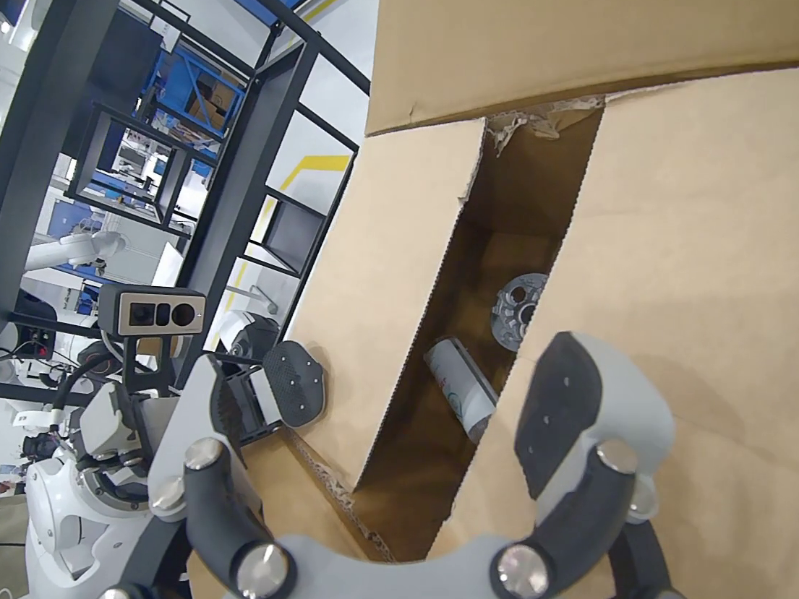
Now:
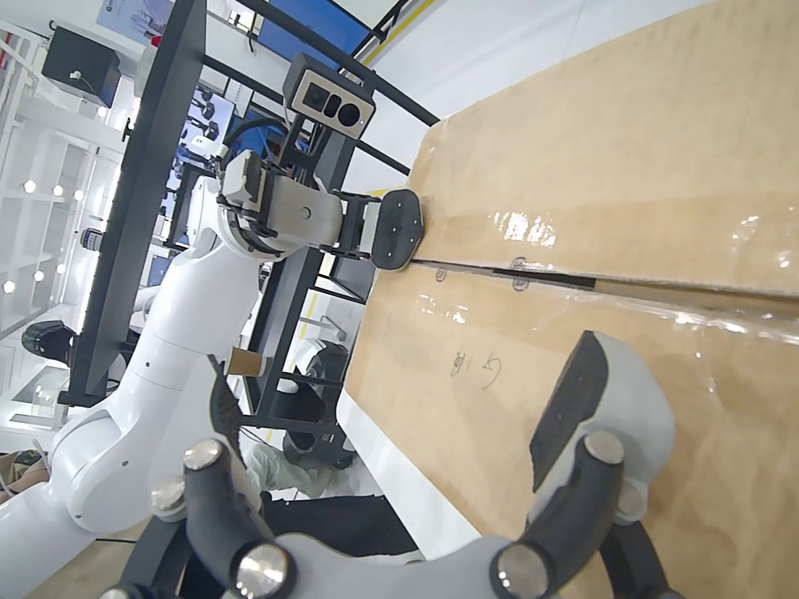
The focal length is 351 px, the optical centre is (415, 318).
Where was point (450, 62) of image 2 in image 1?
hidden
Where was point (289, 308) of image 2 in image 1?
[210, 289]
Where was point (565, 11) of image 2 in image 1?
hidden
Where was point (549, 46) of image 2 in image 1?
hidden
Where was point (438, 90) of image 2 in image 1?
hidden
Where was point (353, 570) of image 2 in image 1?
on the gripper
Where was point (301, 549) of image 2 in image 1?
on the gripper
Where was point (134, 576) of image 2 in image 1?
on the gripper
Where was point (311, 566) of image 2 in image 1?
on the gripper
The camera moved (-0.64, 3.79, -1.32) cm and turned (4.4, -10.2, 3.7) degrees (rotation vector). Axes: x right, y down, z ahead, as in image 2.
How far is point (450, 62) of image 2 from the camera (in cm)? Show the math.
Match in image 1: hidden, so can't triangulate
Depth by eye: about 194.8 cm
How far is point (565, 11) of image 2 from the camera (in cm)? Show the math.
Match in image 1: hidden, so can't triangulate
Depth by eye: about 133.2 cm
